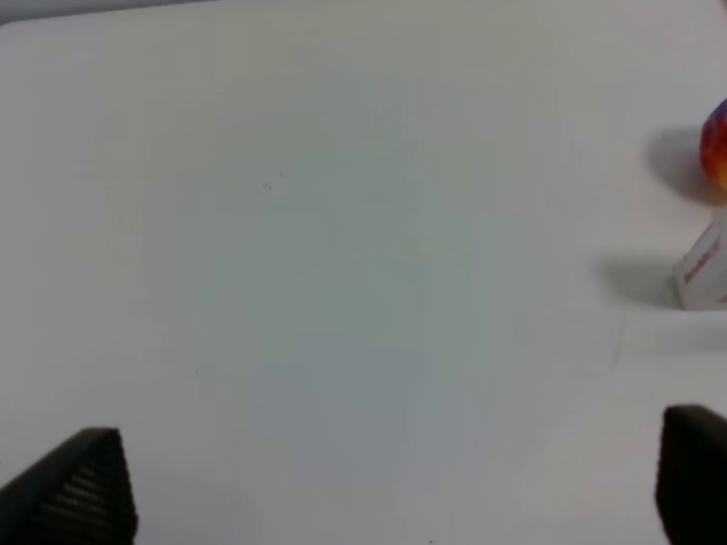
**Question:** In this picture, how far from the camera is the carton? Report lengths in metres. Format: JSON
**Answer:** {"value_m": 0.385}

